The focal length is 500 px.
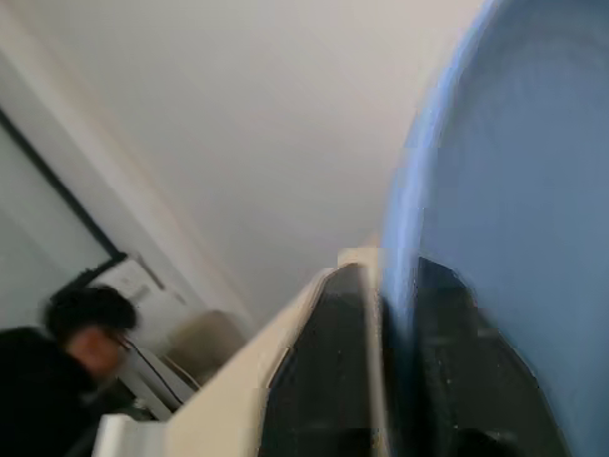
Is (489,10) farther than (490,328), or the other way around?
(489,10)

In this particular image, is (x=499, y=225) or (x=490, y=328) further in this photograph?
(x=499, y=225)

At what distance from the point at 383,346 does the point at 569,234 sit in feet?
0.31

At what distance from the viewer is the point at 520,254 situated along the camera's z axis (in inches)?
4.96

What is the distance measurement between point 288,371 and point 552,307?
0.10 metres

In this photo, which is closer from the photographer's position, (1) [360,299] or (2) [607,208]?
(1) [360,299]

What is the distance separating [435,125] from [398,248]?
2.3 cm

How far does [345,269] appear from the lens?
85 mm

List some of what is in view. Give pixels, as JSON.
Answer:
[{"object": "person", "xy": [50, 359]}]

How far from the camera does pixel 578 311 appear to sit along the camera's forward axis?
0.469ft

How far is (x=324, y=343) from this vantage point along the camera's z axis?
6.8 centimetres

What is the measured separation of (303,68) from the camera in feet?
2.77

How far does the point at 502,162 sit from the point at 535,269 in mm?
31

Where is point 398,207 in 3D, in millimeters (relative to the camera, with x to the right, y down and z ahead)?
(15, -3, 79)

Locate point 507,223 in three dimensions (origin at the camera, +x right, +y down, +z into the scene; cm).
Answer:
(5.2, -0.1, 12.3)

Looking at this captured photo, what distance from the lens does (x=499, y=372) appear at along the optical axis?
0.203 ft

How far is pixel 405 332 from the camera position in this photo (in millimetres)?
72

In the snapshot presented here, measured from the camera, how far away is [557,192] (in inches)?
5.43
